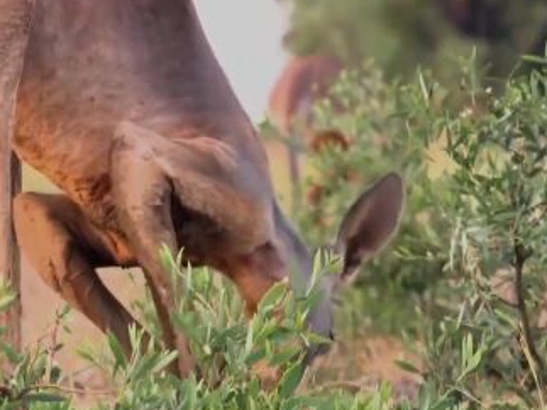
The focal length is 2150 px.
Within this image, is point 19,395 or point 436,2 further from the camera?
point 436,2

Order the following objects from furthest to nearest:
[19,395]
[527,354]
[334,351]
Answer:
[334,351] → [527,354] → [19,395]

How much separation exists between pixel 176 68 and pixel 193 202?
0.45 metres

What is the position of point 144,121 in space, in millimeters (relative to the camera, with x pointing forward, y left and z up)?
(6500, 389, 253)

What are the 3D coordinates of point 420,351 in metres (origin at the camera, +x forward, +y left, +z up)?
(6.97, -0.48, -0.47)

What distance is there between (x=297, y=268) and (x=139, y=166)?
70 cm

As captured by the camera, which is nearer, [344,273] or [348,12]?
[344,273]

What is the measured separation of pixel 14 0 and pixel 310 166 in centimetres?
468

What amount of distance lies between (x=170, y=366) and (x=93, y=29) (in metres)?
1.04

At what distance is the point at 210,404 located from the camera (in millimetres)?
4392

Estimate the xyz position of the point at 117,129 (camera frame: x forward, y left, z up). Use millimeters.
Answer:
(6411, 465, 225)

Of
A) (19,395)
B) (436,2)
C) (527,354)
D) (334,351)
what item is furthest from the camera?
(436,2)

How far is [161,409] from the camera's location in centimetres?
437

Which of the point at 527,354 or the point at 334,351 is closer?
the point at 527,354

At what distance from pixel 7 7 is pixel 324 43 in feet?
55.9

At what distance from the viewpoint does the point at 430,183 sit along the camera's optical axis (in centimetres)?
854

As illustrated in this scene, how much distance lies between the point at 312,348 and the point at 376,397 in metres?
2.28

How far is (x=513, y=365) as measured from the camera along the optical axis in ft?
21.9

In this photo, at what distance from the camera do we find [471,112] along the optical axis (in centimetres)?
640

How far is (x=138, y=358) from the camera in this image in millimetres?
4369

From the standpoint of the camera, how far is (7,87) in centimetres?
579

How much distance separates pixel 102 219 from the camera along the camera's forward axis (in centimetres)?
667

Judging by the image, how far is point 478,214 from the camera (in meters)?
6.46
